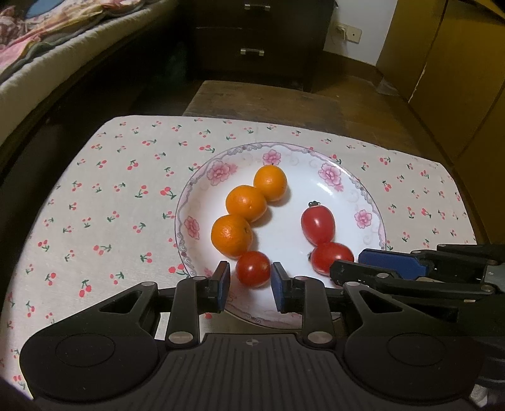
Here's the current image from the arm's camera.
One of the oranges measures 0.036 meters across.
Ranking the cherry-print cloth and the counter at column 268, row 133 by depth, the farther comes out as the counter.
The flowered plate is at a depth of 0.213 meters.
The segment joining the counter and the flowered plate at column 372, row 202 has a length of 0.160 meters.
